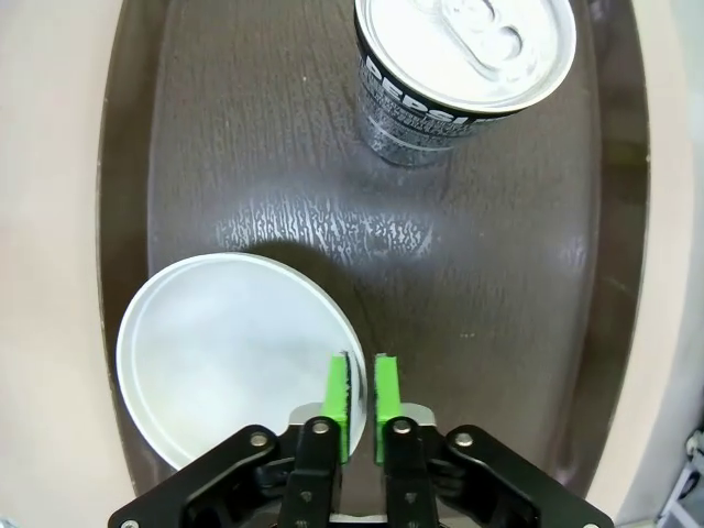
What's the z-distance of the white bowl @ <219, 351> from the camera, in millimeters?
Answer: The white bowl @ <219, 351> appears at a camera distance of 171 millimeters.
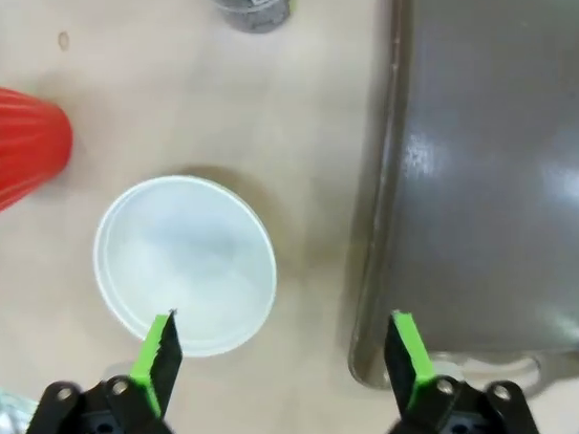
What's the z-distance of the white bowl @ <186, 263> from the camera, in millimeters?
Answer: The white bowl @ <186, 263> appears at a camera distance of 261 millimeters.
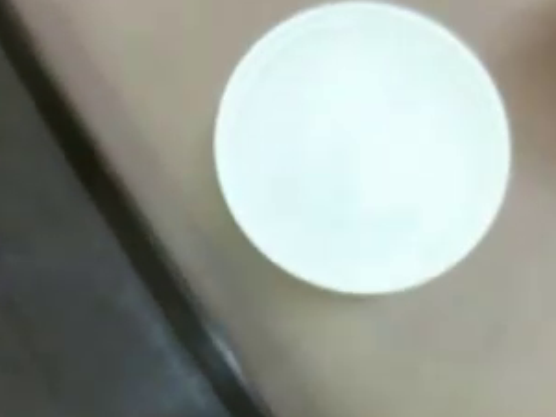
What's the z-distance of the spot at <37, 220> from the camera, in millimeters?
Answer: The spot at <37, 220> appears at a camera distance of 291 millimeters.
